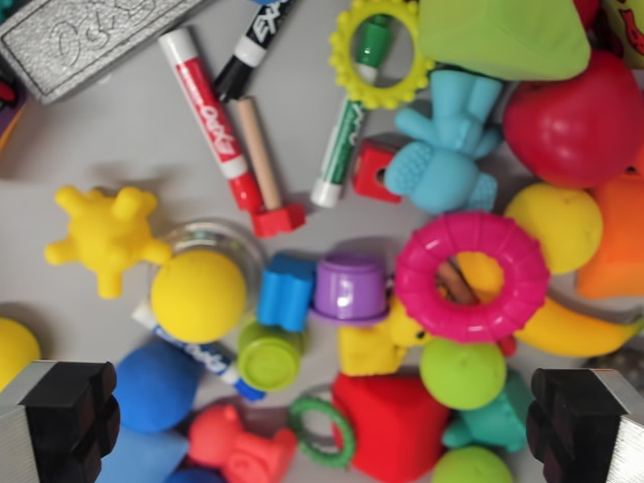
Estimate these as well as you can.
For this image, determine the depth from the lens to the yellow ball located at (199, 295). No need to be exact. I'd say 34 centimeters.
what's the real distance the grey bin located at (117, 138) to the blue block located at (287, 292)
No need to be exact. Around 15 centimeters.
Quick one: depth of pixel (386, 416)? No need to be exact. I'd estimate 39 centimeters.
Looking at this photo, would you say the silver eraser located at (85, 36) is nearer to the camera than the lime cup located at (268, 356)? yes
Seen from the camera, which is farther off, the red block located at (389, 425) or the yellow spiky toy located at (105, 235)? The red block lies farther out.
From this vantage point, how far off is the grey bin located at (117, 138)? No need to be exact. Its depth is about 35 centimeters.
